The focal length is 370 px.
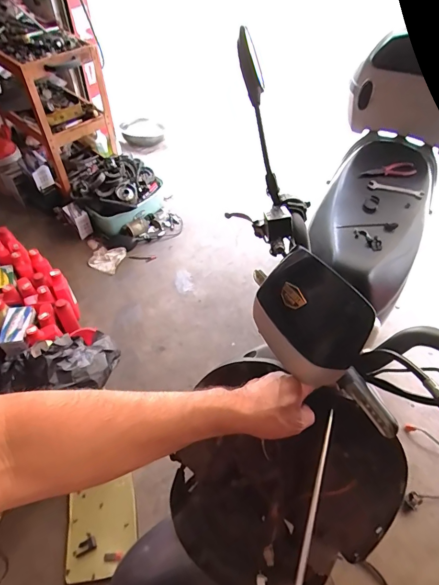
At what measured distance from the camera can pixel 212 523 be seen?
27.38 inches

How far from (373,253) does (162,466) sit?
38.27 inches

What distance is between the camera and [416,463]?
1.377 metres

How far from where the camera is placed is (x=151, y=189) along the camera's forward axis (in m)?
2.019

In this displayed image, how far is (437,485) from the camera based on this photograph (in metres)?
1.320

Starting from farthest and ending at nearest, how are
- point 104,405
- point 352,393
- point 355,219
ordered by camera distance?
point 355,219 > point 352,393 > point 104,405

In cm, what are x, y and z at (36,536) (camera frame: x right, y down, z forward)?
(-57.2, 76.0, 115.7)

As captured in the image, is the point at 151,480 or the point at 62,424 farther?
the point at 151,480

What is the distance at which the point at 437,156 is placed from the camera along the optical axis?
1208 mm

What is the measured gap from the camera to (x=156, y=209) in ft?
7.046

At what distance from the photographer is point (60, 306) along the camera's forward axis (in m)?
1.471

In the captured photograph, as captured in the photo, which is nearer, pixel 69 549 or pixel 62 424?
pixel 62 424

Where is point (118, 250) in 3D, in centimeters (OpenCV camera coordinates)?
(-52.2, -21.7, 192.0)

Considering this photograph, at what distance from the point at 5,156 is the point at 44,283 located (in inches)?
34.87

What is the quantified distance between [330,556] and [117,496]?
83.7 cm

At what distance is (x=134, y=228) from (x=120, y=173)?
11.38 inches

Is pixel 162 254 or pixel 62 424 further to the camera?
pixel 162 254

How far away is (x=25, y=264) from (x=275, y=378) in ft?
4.818

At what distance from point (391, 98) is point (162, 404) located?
3.895 ft

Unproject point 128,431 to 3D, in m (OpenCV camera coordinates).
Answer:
(-0.083, 0.125, 0.336)

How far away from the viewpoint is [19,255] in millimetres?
1587

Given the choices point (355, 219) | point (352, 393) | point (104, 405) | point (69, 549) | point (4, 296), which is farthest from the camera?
point (4, 296)

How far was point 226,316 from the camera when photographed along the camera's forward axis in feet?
5.888
